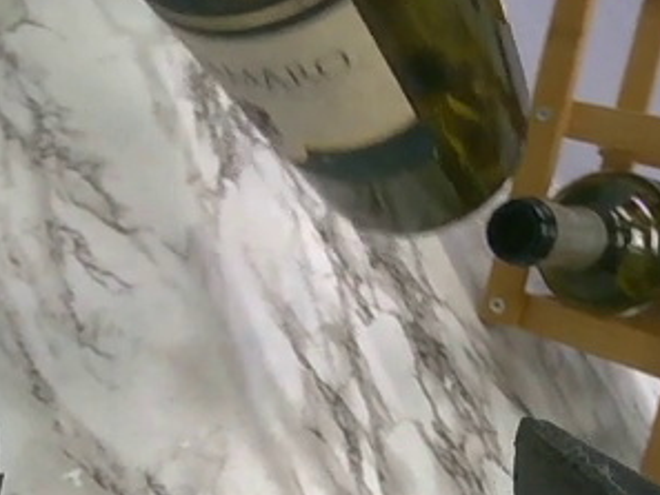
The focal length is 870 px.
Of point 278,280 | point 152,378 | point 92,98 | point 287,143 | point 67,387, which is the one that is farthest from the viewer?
point 278,280

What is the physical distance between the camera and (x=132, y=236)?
31.5 cm

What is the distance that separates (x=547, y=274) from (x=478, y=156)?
8.37 inches

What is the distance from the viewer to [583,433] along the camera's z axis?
510mm

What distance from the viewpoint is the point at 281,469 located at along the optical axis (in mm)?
305

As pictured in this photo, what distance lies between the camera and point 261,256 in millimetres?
368

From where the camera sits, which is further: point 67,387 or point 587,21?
point 587,21

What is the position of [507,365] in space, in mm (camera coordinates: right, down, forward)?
(98, 66, 484)

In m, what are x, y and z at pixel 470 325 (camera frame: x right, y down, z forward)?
(0.076, 0.043, 0.476)

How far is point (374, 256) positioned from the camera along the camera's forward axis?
17.25 inches

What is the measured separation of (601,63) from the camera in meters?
0.734

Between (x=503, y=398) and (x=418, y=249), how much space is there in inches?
3.60

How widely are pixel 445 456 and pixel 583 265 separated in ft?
0.358

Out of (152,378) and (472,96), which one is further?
(152,378)

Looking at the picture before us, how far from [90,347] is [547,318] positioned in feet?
0.913

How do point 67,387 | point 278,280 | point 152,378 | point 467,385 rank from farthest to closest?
point 467,385 > point 278,280 > point 152,378 > point 67,387

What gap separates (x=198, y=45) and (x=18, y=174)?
5.01 inches

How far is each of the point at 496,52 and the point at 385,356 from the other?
0.193 metres

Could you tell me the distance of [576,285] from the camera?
43.4 centimetres

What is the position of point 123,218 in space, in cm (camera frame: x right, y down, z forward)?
(-7.6, -1.0, 31.8)

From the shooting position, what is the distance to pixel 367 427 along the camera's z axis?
357 millimetres

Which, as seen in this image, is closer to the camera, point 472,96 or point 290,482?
point 472,96

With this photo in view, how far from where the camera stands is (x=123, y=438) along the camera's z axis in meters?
0.262
